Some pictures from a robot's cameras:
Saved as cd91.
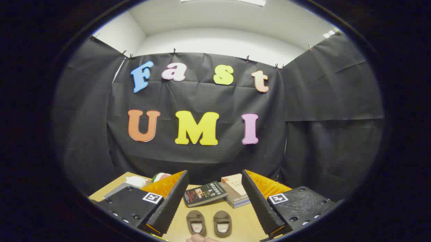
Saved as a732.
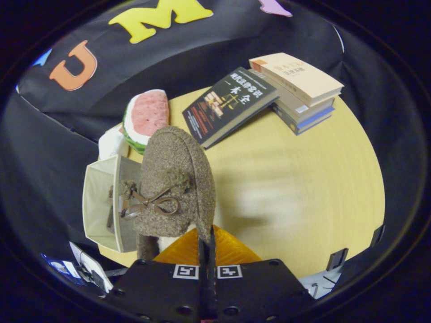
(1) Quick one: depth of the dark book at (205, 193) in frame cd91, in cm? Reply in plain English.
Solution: Depth: 51.9cm.
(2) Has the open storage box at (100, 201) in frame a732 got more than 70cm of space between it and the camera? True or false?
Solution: false
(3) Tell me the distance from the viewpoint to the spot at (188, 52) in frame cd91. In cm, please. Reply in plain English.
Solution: I'd estimate 94.4cm.
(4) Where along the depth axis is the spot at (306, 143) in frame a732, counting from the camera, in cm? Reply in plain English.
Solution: 33.1cm from the camera.
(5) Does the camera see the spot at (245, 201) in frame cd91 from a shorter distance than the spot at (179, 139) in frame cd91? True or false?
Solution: true
